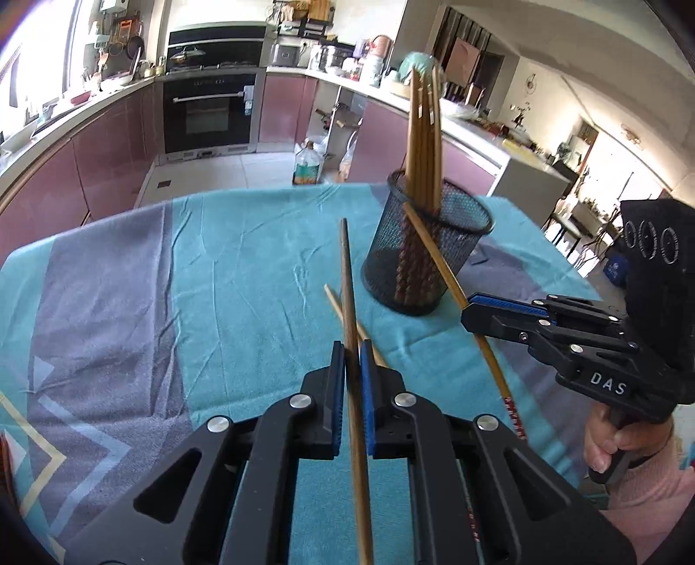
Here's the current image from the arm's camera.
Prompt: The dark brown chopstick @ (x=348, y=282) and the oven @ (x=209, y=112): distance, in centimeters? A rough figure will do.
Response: About 229 cm.

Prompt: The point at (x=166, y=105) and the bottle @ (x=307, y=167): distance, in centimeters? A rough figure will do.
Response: About 134 cm.

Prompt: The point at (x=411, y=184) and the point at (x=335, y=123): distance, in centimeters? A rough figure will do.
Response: About 164 cm.

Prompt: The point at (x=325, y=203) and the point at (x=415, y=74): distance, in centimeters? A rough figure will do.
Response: About 18 cm.

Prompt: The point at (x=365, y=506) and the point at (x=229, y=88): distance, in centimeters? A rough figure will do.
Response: About 237 cm.

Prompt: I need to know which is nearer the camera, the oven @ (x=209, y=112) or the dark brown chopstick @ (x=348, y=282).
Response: The dark brown chopstick.

